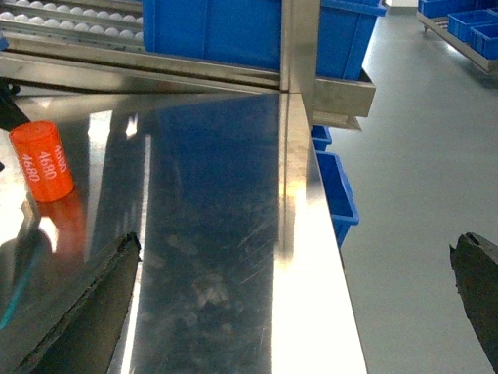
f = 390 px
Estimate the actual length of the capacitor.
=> Approx. 92 mm.
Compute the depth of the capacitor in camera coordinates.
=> Approx. 420 mm.
